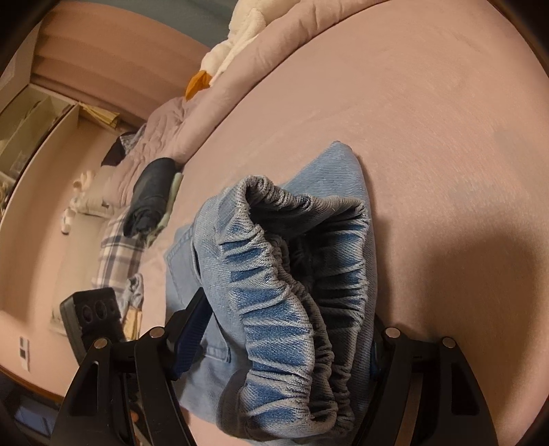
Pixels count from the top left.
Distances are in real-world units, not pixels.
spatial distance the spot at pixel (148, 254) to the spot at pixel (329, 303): 607 millimetres.
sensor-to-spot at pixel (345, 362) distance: 69 millimetres.
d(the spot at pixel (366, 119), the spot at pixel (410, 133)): 39 millimetres.
